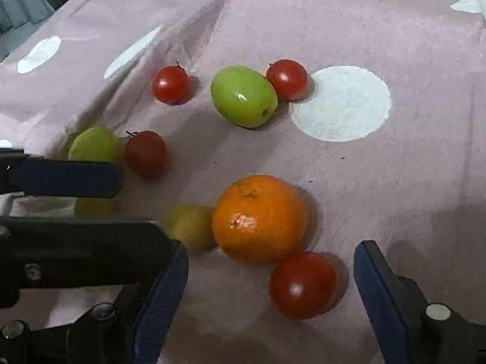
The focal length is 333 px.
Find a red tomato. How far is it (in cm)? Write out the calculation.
Position in the image: (304, 285)
Endpoints: (268, 290), (337, 279)
Span in pixels = √((337 − 268)² + (290 − 279)²) = 70 px
Actual span ≈ 2.9 cm
Distance from the camera = focal length × actual span ÷ span in pixels = 333 × 2.9 ÷ 70 = 13.8 cm
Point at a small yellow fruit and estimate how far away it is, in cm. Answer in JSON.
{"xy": [190, 225], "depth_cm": 15.7}
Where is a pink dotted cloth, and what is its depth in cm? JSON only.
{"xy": [436, 111], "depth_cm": 19.3}
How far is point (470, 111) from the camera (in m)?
0.182
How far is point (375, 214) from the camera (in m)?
0.162
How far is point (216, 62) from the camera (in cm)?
25.8
